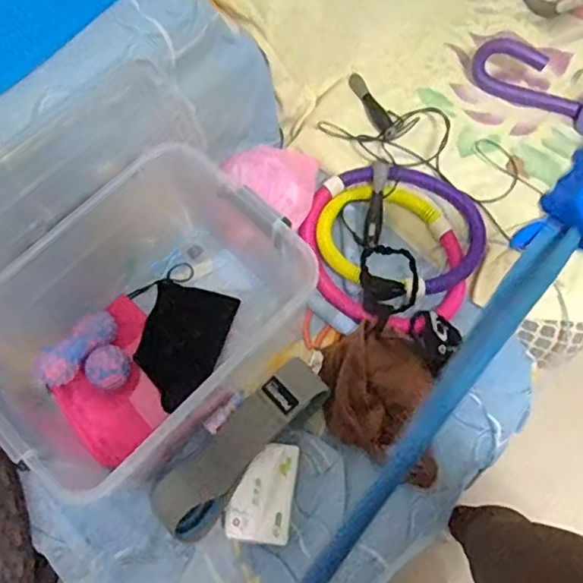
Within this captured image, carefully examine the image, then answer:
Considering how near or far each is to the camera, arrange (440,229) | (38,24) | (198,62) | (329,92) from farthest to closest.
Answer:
(329,92), (440,229), (198,62), (38,24)

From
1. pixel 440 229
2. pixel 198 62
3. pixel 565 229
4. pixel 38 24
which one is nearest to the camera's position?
pixel 565 229

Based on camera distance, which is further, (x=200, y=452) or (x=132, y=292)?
(x=132, y=292)

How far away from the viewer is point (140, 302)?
1030mm

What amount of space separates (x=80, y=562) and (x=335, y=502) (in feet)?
1.278

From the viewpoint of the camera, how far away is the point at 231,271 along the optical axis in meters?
1.045

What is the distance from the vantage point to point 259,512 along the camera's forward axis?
851mm

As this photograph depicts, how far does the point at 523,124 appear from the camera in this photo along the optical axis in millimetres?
1147

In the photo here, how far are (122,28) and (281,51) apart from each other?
31.3 cm

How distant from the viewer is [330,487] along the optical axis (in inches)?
36.10

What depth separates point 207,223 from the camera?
3.328 feet

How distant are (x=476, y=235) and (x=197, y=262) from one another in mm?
490

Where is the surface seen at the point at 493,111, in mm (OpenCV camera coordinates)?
(387, -345, 1151)

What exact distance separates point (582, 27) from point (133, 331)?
1.051 m

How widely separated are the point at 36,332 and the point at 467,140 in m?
0.824

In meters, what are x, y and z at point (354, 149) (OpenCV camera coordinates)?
(0.116, -0.262, 1.113)

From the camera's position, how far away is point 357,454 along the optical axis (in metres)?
0.934

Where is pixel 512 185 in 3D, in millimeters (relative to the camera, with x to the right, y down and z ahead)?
(401, -193, 1093)

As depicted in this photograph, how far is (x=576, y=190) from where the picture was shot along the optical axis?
452 mm

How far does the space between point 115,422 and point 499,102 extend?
2.978 feet

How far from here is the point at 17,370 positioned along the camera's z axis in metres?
0.886

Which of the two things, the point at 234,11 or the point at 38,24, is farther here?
the point at 234,11
